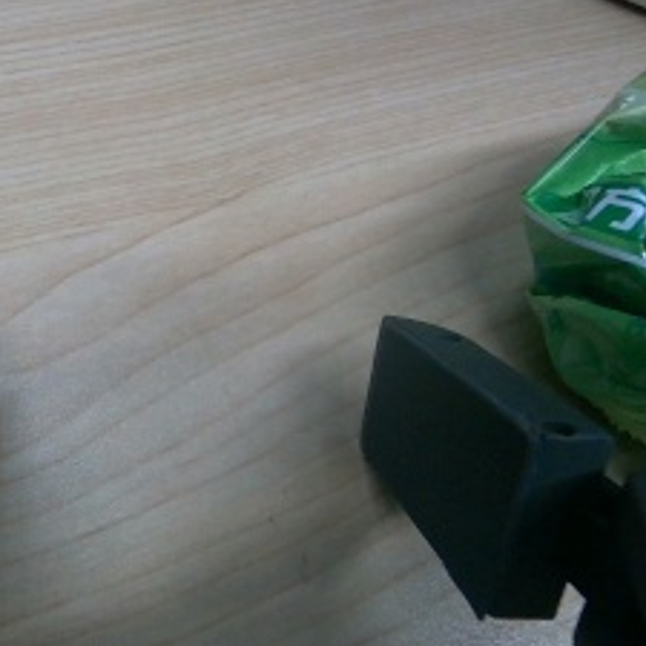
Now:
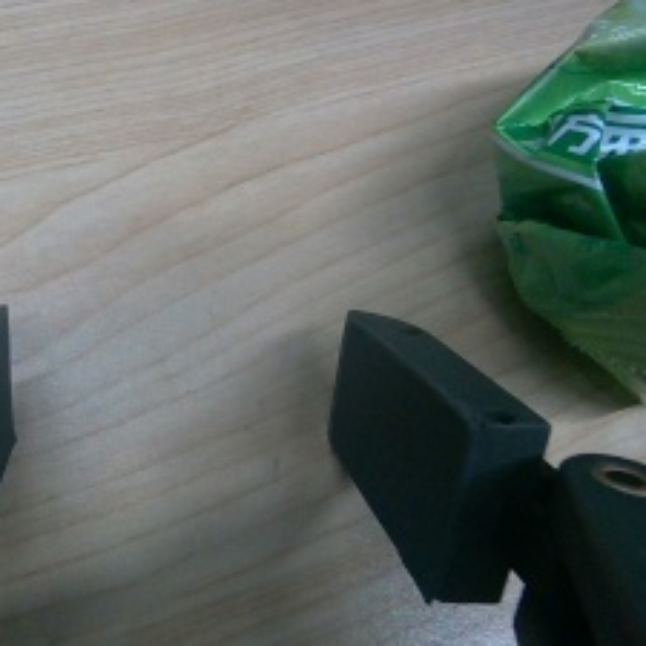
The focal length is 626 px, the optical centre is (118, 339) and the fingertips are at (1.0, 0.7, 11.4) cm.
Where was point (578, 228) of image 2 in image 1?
[626, 307]
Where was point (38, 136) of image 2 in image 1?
[41, 205]
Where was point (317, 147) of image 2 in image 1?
[332, 214]
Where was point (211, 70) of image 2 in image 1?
[218, 135]
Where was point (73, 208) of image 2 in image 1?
[79, 280]
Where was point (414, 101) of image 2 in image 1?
[430, 165]
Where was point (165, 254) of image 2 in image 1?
[177, 329]
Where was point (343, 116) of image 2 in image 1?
[357, 181]
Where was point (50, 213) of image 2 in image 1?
[55, 287]
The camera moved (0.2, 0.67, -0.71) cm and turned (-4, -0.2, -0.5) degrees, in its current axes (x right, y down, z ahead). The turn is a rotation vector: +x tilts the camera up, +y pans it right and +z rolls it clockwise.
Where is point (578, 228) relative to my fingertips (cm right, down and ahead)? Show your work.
In image 1: (626, 307)
Lens distortion: small
Without the rotation = (626, 307) rotated by (4, 0.2, 0.5) degrees = (633, 267)
Parallax in x = 633 - 578 = 55 px
Pixels from centre = 633 - 118 = 515 px
Depth = (focal length * move right - pixels from centre * move ahead) / parallax = (626 * 0.2 - 515 * (-0.71)) / 55 = (125.2 - (-365.65)) / 55 = 490.85 / 55 = 8.9 cm
Right of the camera = (x - centre x) * depth / focal length = (578 - 118) * 8.9 / 626 = 6.5 cm
Down from the camera = (y - centre y) * depth / focal length = (228 - 339) * 8.9 / 626 = -1.6 cm
Offset = (right, down, depth) - fingertips = (6.5, -1.6, 8.9) - (1.0, 0.7, 11.4) = (5.5, -2.3, -2.5) cm
Would the fingertips close on that exact spot? no
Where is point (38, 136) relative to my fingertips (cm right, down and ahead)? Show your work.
In image 1: (41, 205)
Lens distortion: small
Without the rotation = (41, 205) rotated by (4, 0.2, 0.5) degrees = (43, 158)
Parallax in y = 158 - 136 = 22 px
Pixels from centre = 158 - 339 = -181 px
Depth = (focal length * move down - pixels from centre * move ahead) / parallax = (626 * 0.67 - (-181) * (-0.71)) / 22 = (419.42 - 128.51) / 22 = 290.91 / 22 = 13.2 cm
Right of the camera = (x - centre x) * depth / focal length = (38 - 118) * 13.2 / 626 = -1.7 cm
Down from the camera = (y - centre y) * depth / focal length = (136 - 339) * 13.2 / 626 = -4.3 cm
Offset = (right, down, depth) - fingertips = (-1.7, -4.3, 13.2) - (1.0, 0.7, 11.4) = (-2.7, -5.0, 1.8) cm
Would the fingertips close on that exact spot? no
